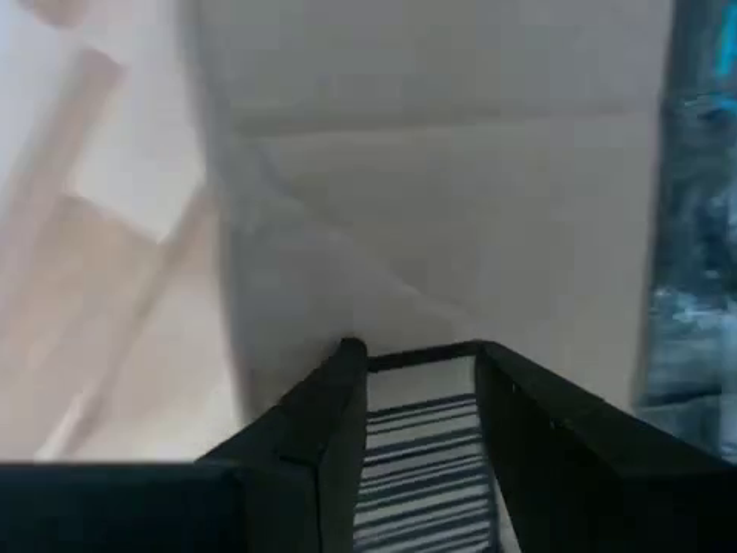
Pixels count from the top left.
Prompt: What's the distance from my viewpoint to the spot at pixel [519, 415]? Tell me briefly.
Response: The spot at pixel [519, 415] is at a depth of 3.2 in.

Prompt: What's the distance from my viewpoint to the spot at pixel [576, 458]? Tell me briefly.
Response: The spot at pixel [576, 458] is at a depth of 2.5 in.

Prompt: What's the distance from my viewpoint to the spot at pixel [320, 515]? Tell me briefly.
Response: The spot at pixel [320, 515] is at a depth of 2.3 in.

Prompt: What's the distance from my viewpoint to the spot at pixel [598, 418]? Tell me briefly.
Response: The spot at pixel [598, 418] is at a depth of 2.7 in.

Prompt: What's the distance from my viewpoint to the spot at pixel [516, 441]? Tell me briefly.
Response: The spot at pixel [516, 441] is at a depth of 3.2 in.

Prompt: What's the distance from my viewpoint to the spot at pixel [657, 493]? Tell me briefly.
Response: The spot at pixel [657, 493] is at a depth of 1.9 in.

